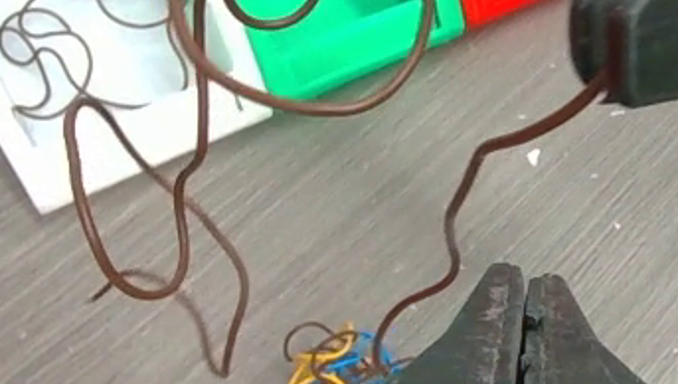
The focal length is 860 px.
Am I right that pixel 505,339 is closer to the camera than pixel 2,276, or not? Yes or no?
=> Yes.
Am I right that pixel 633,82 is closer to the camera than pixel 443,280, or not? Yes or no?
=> Yes.
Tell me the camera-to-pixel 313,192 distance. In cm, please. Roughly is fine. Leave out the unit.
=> 48
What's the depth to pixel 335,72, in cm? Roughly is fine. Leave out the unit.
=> 47
